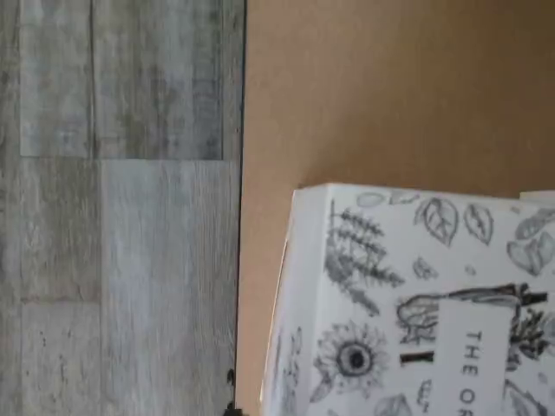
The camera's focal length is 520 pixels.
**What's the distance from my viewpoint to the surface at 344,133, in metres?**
0.287m

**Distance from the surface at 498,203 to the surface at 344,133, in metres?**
0.185m

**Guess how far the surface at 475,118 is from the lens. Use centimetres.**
29.0cm

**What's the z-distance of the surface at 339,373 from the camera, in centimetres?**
10.7cm

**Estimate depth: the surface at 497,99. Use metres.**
0.290m

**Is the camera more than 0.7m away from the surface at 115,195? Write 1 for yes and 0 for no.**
0

